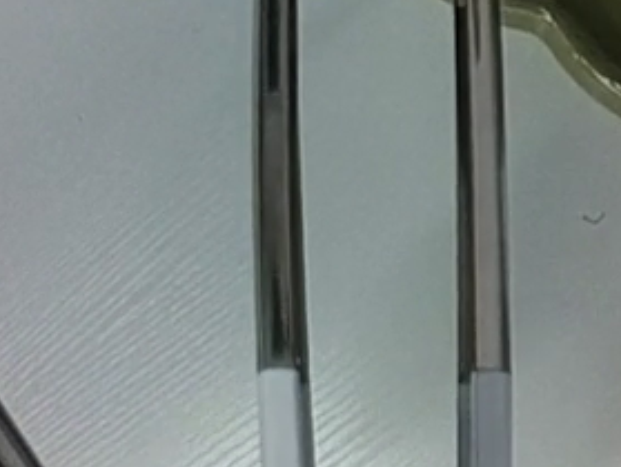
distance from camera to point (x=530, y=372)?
That's 0.292 meters.
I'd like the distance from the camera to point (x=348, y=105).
Maybe 0.310 meters.
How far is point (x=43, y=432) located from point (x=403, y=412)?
roughly 0.155 meters
